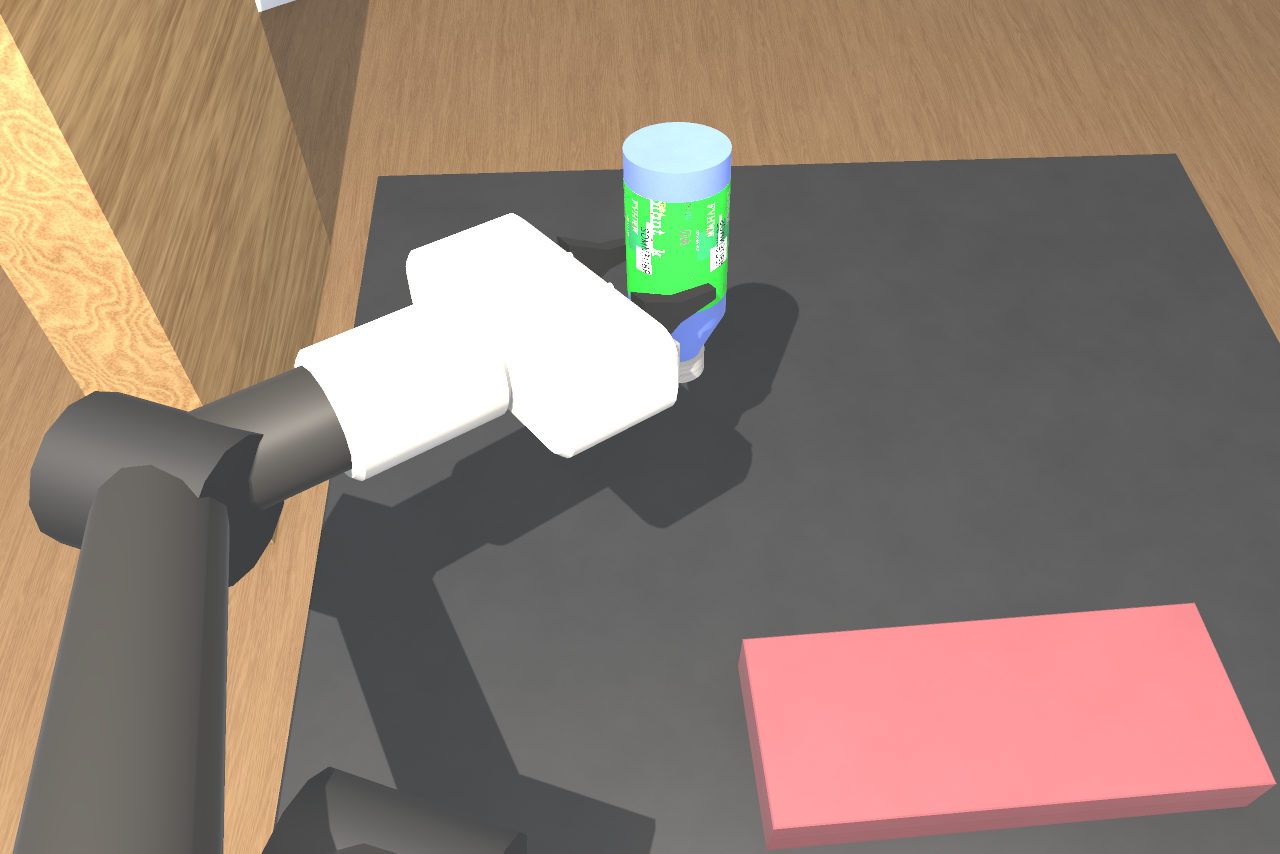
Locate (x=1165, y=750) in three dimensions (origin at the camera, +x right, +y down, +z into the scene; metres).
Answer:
(0.267, 0.164, 0.544)

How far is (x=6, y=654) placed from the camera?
141.5 centimetres

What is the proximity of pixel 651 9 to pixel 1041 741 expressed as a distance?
2.105 metres

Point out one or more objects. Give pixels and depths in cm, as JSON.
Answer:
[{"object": "bottle", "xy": [679, 223], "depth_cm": 50.4}]

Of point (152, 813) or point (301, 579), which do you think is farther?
point (301, 579)

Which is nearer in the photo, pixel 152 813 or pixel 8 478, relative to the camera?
pixel 152 813

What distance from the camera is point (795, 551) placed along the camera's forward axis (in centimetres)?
65.7

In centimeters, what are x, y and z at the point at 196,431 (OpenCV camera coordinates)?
(-17.2, 0.2, 41.6)

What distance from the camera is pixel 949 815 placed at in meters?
0.528

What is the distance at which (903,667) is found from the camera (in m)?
0.572

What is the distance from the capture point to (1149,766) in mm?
539

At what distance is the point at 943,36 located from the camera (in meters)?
2.286

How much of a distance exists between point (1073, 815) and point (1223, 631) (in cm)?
16.2

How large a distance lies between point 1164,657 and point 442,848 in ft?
1.373

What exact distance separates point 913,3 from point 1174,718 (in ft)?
7.002

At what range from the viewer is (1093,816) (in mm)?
552

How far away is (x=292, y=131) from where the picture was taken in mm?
1676

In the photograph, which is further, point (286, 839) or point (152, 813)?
point (286, 839)
